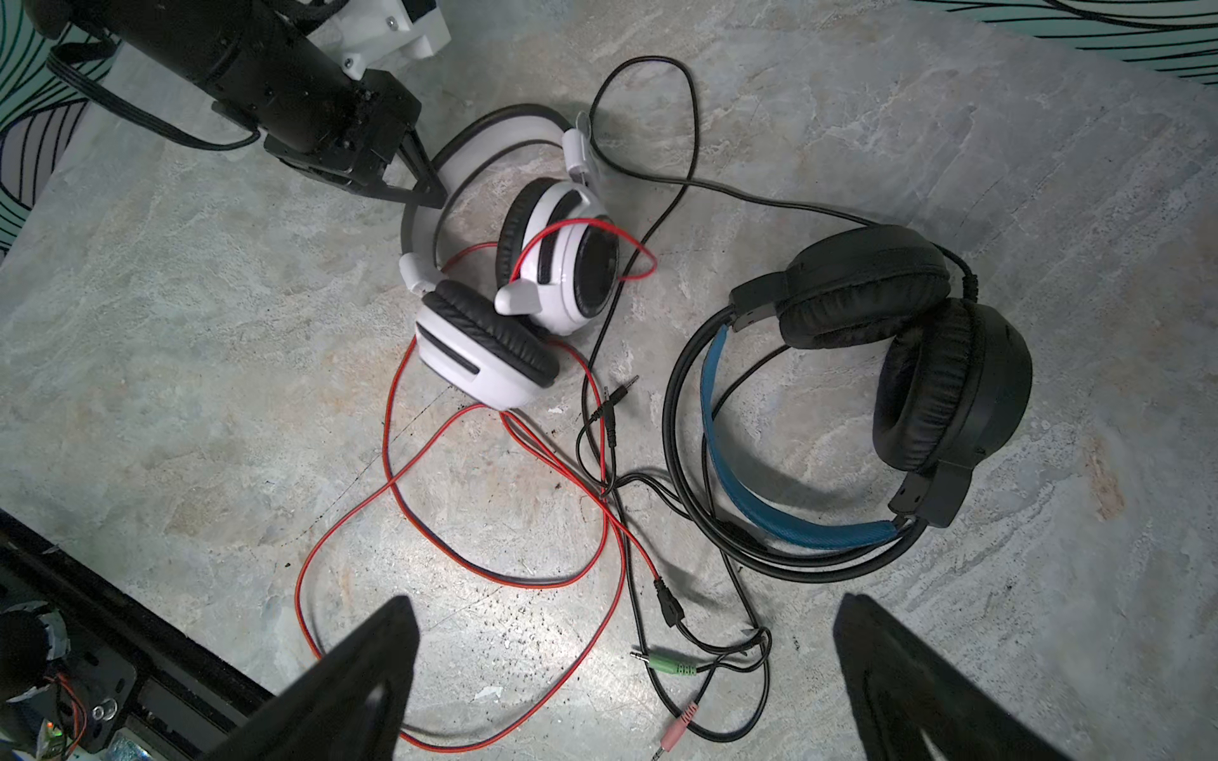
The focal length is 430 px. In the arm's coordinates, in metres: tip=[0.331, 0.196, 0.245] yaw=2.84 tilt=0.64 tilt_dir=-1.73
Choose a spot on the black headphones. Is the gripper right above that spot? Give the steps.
Black headphones: pixel (864, 286)
Going straight down, the gripper lands at: (654, 497)
Error right in the picture ≈ 0.121 m
Error up in the picture ≈ 0.118 m
Picture right, in the arm's axes = (cos(yaw), sin(yaw)) = (cos(2.84), sin(2.84)) = (-0.955, 0.297)
Picture up, in the arm's axes = (-sin(yaw), cos(yaw)) = (-0.297, -0.955)
Move = error right * picture right + error up * picture up = 0.121 * (-0.955, 0.297) + 0.118 * (-0.297, -0.955) = (-0.151, -0.077) m
Goal = tip + move = (0.331, 0.196) + (-0.151, -0.077) = (0.180, 0.119) m
Distance to move = sqrt((-0.151)^2 + (-0.077)^2) = 0.169 m
Lined up (within 0.02 m)? 0.169 >= 0.02, so no
